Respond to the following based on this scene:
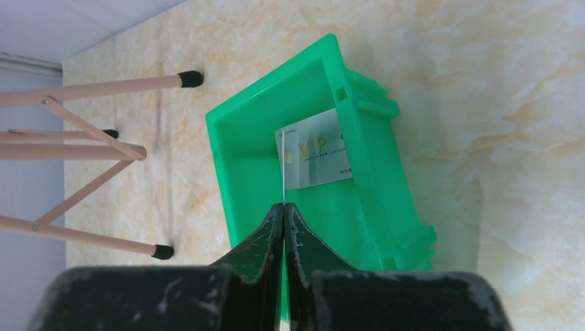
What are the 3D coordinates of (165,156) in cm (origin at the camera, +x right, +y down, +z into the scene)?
(-17.9, -1.6, 42.0)

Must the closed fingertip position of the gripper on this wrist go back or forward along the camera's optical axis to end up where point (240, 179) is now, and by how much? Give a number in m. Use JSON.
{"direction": "forward", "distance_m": 0.077}

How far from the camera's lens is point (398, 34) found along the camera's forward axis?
0.215m

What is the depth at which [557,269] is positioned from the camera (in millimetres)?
164

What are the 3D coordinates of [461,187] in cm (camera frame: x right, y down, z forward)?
(10.9, 1.3, 19.2)

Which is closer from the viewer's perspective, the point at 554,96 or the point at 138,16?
the point at 554,96

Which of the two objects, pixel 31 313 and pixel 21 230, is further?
pixel 31 313

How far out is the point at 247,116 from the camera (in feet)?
0.735

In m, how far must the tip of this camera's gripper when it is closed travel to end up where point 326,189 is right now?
0.110

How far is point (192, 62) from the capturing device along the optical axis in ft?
1.223

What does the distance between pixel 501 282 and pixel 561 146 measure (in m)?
0.086

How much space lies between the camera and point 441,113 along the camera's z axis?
0.651 feet

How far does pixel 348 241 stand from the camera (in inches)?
9.55

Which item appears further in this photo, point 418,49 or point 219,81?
point 219,81

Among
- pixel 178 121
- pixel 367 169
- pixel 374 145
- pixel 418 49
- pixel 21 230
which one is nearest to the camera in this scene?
pixel 367 169

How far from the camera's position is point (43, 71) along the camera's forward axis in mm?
712

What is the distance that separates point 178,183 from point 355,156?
1.026 ft

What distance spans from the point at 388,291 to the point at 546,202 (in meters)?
0.189

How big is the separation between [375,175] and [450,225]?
0.286ft

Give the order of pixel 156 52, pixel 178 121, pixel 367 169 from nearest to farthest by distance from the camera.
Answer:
1. pixel 367 169
2. pixel 178 121
3. pixel 156 52

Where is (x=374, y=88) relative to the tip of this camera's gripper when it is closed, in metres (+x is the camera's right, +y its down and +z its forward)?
(0.054, -0.069, 0.032)

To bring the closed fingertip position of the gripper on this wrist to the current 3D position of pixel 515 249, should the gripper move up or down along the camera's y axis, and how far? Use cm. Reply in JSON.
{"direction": "down", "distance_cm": 2.9}

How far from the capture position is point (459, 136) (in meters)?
0.192

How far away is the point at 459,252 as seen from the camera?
194 millimetres

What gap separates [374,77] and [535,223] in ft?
0.456

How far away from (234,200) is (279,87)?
0.283ft

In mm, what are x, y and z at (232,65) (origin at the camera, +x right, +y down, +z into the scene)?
(-66, -112, 326)
